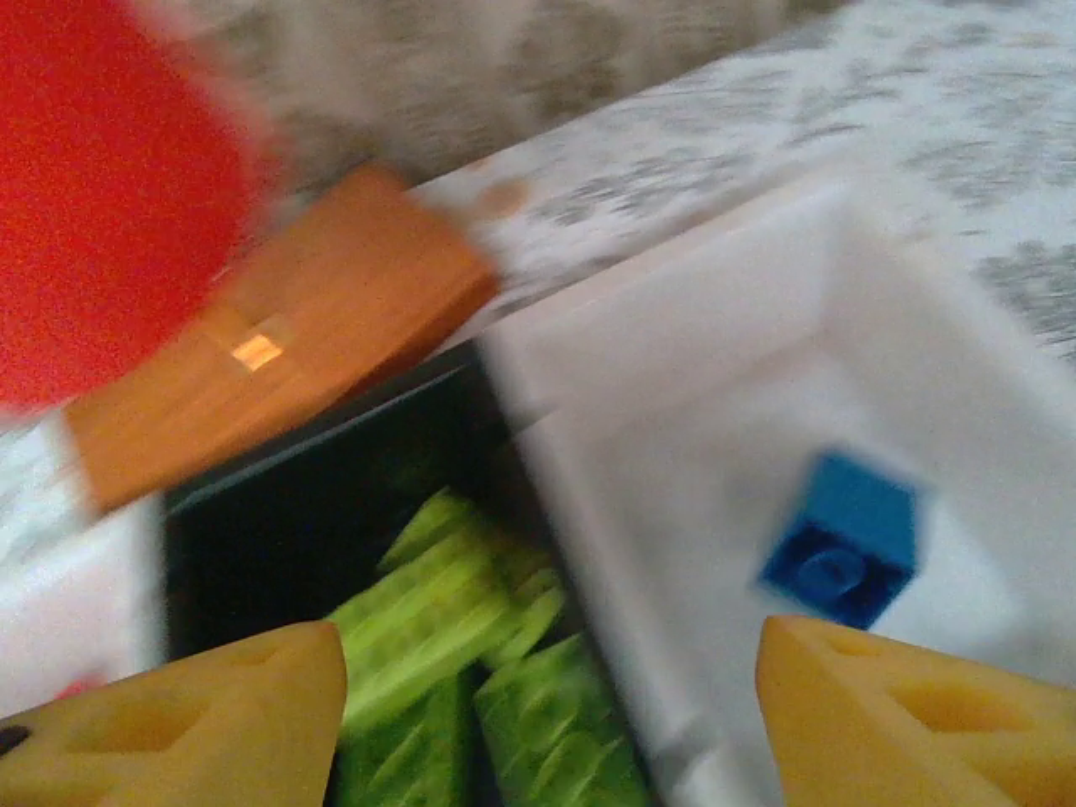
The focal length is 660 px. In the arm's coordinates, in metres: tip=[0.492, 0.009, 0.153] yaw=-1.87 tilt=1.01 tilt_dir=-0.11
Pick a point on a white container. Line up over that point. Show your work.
White container: at (681, 382)
Going straight down, the gripper lands at: (629, 701)
Error right in the image ~ 0.018 m
Error up in the image ~ 0.121 m
Image right, in the arm's axes = (cos(yaw), sin(yaw)) = (cos(-1.87), sin(-1.87)) = (-0.295, -0.956)
Image up, in the arm's axes = (-sin(yaw), cos(yaw)) = (0.956, -0.295)
Move = error right * image right + error up * image up = 0.018 * (-0.295, -0.956) + 0.121 * (0.956, -0.295) = (0.110, -0.053) m
Goal = tip + move = (0.492, 0.009) + (0.110, -0.053) = (0.602, -0.044) m
Distance to move = sqrt(0.110**2 + (-0.053)**2) = 0.122 m
Lined up already (within 0.02 m)? 0.122 >= 0.02, so no
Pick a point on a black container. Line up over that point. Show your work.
Black container: at (278, 533)
Going straight down, the gripper lands at: (629, 701)
Error right in the image ~ -0.125 m
Error up in the image ~ 0.064 m
Image right, in the arm's axes = (cos(yaw), sin(yaw)) = (cos(-1.87), sin(-1.87)) = (-0.295, -0.956)
Image up, in the arm's axes = (-sin(yaw), cos(yaw)) = (0.956, -0.295)
Move = error right * image right + error up * image up = -0.125 * (-0.295, -0.956) + 0.064 * (0.956, -0.295) = (0.098, 0.101) m
Goal = tip + move = (0.492, 0.009) + (0.098, 0.101) = (0.590, 0.110) m
Distance to move = sqrt(0.098**2 + 0.101**2) = 0.141 m
Lined up already (within 0.02 m)? 0.141 >= 0.02, so no
